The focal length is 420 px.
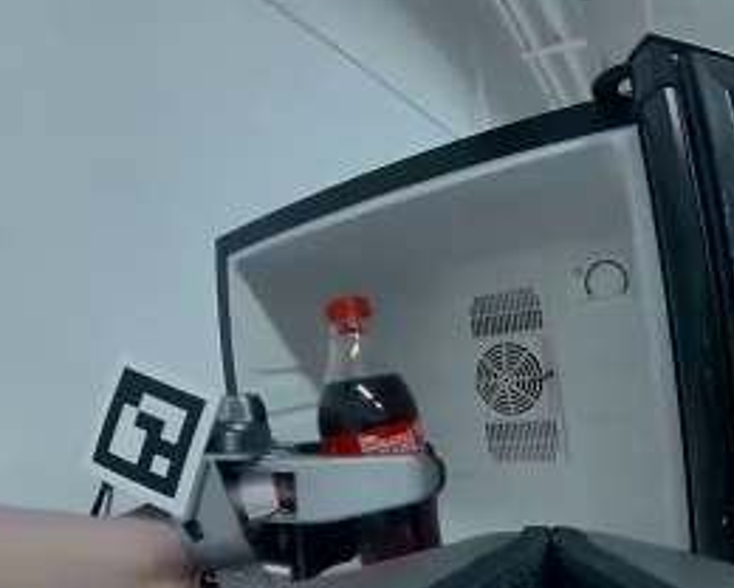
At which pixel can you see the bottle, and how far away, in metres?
(374, 428), 0.250 metres

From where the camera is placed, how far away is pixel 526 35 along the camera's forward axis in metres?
2.06

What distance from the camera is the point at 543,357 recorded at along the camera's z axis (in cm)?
42.7

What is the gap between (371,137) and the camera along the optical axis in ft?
5.18

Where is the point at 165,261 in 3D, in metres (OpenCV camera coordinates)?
(-0.427, -0.068, 0.947)

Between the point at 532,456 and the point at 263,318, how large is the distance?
0.32m

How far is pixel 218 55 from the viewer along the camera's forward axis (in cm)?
108.5

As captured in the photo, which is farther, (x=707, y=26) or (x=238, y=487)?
(x=707, y=26)

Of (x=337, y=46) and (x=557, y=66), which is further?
(x=557, y=66)

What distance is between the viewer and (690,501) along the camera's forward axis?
165mm

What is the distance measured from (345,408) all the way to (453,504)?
0.33 metres

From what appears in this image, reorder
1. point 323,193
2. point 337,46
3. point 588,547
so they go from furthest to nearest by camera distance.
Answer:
point 337,46 → point 323,193 → point 588,547

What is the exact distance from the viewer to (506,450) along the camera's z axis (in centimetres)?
45.5

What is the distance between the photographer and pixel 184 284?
0.97 meters

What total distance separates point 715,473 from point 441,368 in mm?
391

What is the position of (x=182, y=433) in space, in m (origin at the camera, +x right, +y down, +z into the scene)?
(-0.094, 0.066, 0.217)

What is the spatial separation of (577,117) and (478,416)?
1.194 feet

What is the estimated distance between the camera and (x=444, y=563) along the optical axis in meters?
0.09
